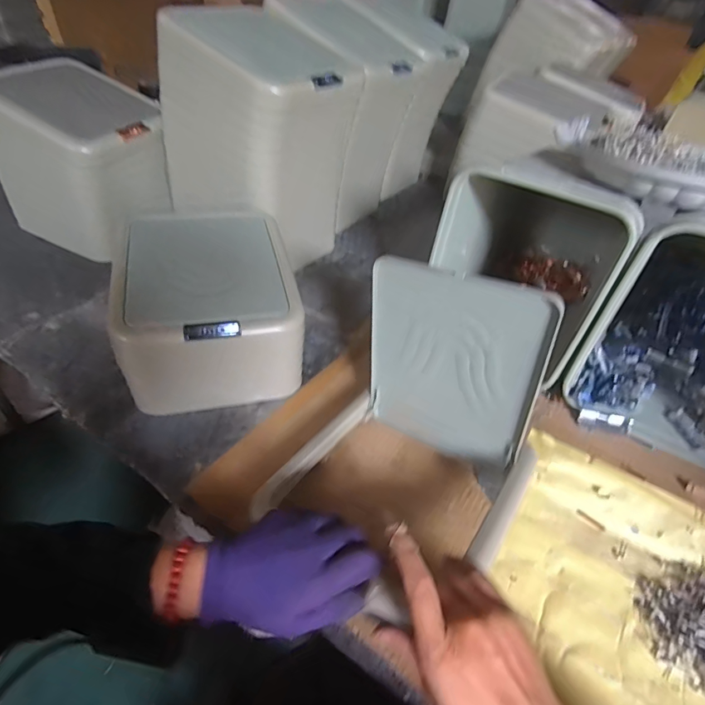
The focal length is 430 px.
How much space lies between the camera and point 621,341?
0.68 m

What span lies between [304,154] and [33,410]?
1.29 m

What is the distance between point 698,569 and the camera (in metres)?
0.44

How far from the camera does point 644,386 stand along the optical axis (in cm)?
61.6

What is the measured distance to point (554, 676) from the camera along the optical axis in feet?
1.17

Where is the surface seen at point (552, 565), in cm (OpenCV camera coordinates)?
(19.8, 21.3, 42.7)

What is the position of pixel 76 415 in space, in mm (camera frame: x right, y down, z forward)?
(-341, 78, 515)

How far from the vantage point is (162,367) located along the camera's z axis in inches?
18.68

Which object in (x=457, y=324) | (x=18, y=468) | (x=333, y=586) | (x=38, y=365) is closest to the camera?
(x=333, y=586)

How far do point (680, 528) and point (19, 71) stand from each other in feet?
3.70

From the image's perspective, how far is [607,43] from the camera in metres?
1.21

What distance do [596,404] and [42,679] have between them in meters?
1.17

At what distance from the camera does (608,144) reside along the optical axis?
22.88 inches

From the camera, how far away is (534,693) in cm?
25.8

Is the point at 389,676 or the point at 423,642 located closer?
the point at 423,642

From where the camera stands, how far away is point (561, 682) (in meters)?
0.35

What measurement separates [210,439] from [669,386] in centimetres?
62.4

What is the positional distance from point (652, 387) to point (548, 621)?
381 millimetres

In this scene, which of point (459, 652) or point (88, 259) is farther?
point (88, 259)

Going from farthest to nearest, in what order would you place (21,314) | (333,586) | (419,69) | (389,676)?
1. (419,69)
2. (21,314)
3. (389,676)
4. (333,586)

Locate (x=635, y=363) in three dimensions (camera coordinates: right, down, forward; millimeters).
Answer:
(413, 18, 654)

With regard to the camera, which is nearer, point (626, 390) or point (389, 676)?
point (389, 676)

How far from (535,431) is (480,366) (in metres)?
0.18
